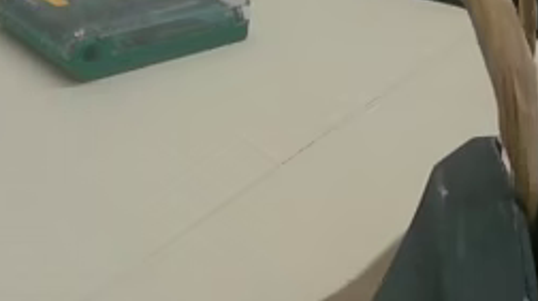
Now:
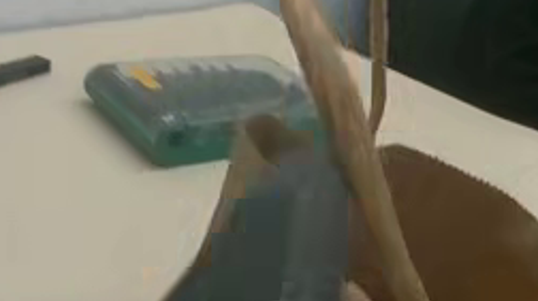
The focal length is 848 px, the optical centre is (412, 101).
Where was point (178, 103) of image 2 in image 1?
[87, 17]
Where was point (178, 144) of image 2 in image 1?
[93, 57]
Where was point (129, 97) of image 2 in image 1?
[36, 16]
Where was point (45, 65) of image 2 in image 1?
out of view
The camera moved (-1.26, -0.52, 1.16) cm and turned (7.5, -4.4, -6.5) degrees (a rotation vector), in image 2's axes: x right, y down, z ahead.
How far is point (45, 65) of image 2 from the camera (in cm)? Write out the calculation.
In image 1: out of view, so can't triangulate
Depth: about 66.7 cm
